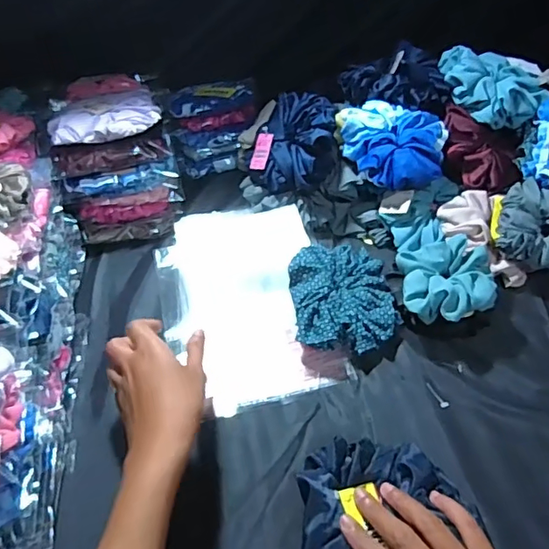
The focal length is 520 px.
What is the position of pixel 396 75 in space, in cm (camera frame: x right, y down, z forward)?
(14.8, -24.2, 60.9)

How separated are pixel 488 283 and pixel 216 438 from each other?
0.295 m

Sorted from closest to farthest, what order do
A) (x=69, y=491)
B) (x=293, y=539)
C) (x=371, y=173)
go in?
(x=293, y=539) < (x=69, y=491) < (x=371, y=173)

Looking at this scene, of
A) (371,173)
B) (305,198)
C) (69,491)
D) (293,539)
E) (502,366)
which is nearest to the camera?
(293,539)

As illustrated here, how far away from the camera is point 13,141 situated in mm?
598

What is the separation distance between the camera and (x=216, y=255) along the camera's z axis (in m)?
0.626

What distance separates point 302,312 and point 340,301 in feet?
0.132

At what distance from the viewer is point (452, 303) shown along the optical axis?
0.492 metres

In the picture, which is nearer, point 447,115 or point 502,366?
point 502,366

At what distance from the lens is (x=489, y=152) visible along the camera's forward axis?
58.5 cm

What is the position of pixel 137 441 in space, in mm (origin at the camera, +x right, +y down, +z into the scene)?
(-97, 118, 390)

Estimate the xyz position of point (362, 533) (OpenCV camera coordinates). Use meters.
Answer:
(0.064, 0.185, 0.391)

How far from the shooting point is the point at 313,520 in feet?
1.310

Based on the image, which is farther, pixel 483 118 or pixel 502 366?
pixel 483 118

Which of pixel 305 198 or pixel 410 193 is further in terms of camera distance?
pixel 305 198

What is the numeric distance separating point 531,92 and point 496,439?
405mm

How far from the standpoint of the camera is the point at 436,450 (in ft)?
1.525

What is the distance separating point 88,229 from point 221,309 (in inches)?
9.02

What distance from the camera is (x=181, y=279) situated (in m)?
0.604

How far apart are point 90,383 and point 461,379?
0.365 metres

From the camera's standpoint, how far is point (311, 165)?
594 mm

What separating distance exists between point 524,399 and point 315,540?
9.13 inches

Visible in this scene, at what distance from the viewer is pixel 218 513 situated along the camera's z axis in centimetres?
44.4
